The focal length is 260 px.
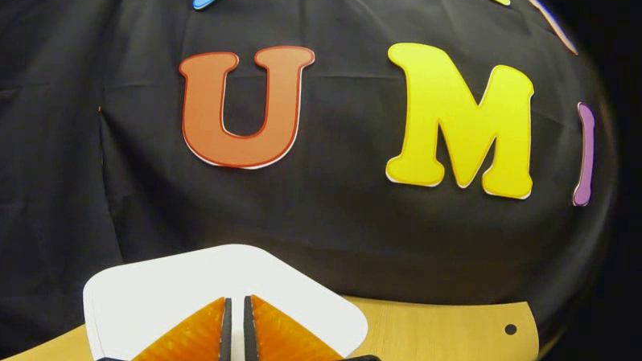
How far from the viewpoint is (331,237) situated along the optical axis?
0.512m

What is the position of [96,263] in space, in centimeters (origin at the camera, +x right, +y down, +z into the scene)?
(-64.8, 28.5, 50.7)

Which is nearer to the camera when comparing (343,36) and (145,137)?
(343,36)

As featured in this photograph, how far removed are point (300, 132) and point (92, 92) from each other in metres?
0.571

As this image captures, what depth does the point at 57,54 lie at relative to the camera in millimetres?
314

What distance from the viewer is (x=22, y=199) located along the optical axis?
0.308 meters

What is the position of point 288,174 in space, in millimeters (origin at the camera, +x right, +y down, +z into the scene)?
(-63, -14, 498)

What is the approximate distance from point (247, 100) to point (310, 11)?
0.266m

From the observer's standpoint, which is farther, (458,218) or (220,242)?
(220,242)

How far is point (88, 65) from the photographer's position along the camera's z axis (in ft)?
1.336

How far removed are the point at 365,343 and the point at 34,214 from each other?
2.895 feet

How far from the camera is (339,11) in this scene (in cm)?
42.7

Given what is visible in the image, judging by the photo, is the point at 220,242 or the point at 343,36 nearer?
the point at 343,36

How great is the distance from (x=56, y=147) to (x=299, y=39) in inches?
26.08

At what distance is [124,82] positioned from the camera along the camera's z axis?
46.9 centimetres

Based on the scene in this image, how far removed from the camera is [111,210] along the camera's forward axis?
0.542 metres

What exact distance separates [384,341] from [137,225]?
72.1 cm

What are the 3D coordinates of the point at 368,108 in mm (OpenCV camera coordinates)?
(93, -147, 456)

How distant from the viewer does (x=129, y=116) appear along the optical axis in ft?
1.598

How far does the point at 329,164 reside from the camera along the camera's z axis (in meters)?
0.484

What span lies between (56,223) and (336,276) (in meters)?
0.755
